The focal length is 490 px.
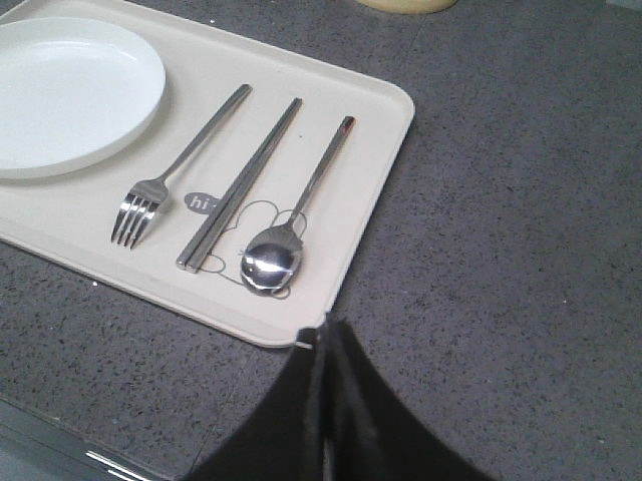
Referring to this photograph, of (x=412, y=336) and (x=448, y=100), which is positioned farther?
(x=448, y=100)

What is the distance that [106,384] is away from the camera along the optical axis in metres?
0.274

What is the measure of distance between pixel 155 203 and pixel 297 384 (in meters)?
0.270

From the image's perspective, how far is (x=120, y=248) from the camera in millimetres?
326

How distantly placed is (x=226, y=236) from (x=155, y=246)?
0.046 m

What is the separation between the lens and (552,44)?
52.1cm

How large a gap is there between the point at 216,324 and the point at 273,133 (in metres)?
0.177

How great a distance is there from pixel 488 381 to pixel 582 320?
83 mm

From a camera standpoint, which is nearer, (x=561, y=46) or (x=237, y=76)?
(x=237, y=76)

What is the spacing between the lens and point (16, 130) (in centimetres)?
38.0

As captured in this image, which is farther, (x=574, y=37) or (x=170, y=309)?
(x=574, y=37)

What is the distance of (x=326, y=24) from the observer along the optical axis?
1.679 ft

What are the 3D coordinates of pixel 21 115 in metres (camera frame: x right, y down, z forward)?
(-0.232, -0.089, 0.390)

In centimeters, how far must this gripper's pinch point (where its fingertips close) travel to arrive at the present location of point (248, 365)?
18.1

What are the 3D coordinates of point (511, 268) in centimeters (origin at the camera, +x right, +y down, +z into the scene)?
(13.3, 2.7, 34.2)

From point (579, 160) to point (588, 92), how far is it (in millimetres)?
103

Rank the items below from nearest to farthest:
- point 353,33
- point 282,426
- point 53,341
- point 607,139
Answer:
point 282,426 < point 53,341 < point 607,139 < point 353,33

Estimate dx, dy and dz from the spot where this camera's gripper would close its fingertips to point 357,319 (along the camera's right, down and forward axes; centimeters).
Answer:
(2.2, 2.5, 19.3)

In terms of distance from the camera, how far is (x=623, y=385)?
29.6cm

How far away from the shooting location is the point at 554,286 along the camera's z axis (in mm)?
335

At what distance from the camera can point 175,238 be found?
33.4 centimetres

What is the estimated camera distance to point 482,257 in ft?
1.133

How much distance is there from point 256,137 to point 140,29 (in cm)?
18.1

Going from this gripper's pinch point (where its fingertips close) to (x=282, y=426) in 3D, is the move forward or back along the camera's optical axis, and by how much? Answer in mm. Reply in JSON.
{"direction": "back", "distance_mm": 43}

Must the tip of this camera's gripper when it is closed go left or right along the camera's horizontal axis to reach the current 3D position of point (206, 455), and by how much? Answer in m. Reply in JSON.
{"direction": "left", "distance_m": 0.060}

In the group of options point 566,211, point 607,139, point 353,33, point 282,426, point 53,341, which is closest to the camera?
point 282,426

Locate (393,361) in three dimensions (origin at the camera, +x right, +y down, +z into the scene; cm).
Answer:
(4.5, 7.9, 29.4)
